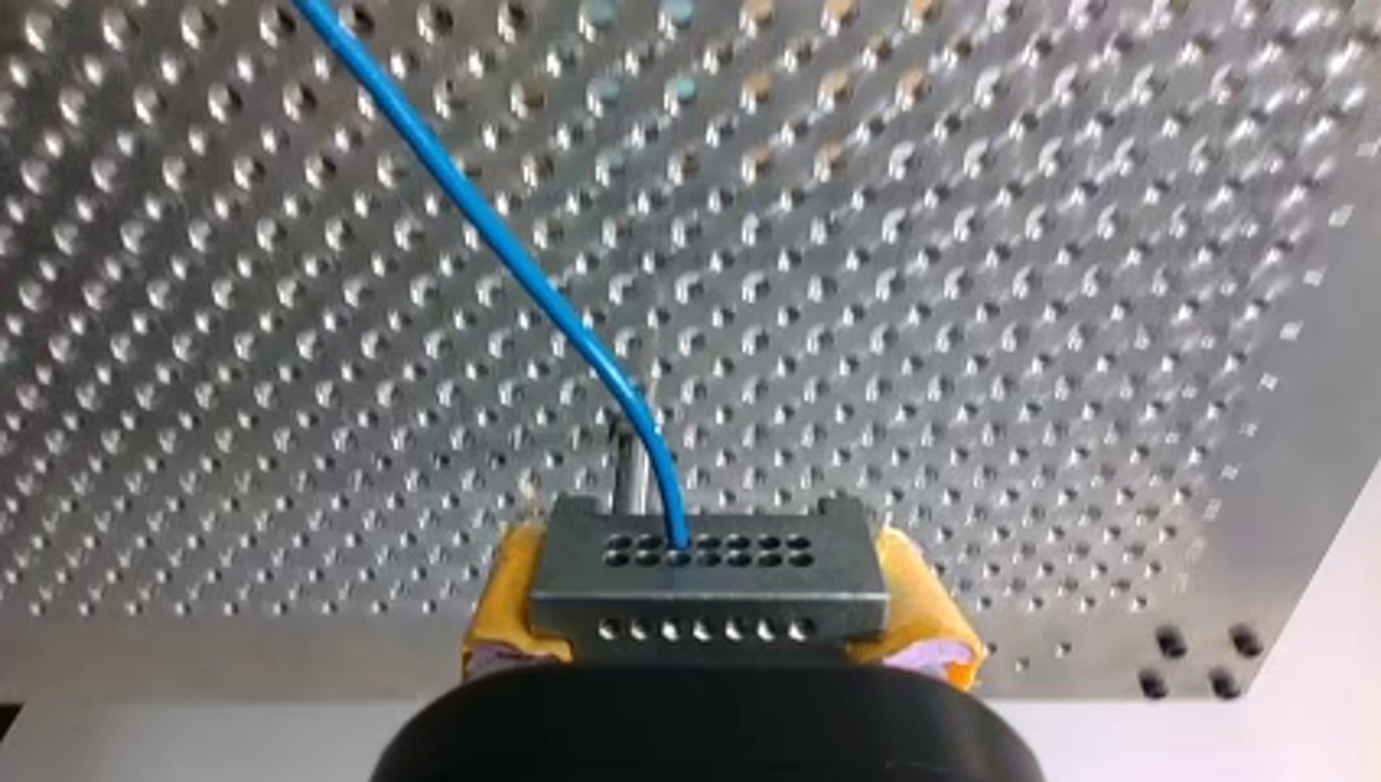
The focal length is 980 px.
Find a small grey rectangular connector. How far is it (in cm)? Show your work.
Position in the image: (773, 588)
Endpoints: (535, 579), (884, 579)
Size in pixels = 884 − 535 = 349 px
True size ≈ 4.3 cm
Depth = focal length × true size ÷ size in pixels = 980 × 4.3 ÷ 349 = 12.1 cm
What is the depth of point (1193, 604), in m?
0.38
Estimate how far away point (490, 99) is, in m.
0.26
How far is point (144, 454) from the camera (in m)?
0.34
